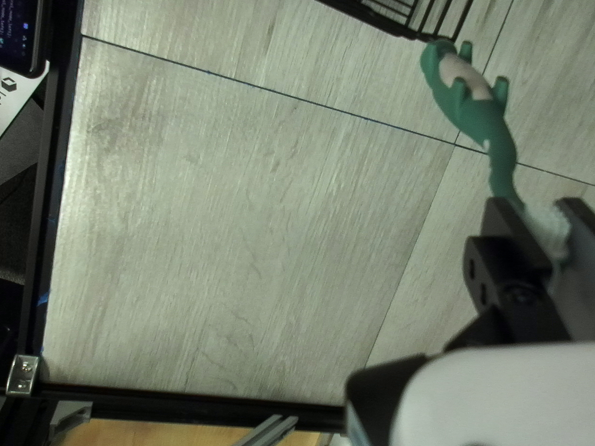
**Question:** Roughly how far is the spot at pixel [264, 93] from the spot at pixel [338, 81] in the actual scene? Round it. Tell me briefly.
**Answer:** Best guess: 6 cm.

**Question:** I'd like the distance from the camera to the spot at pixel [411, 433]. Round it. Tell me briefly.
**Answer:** It's 7 cm away.

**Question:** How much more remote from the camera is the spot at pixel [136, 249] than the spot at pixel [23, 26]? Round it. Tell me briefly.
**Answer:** Looks like 9 cm.

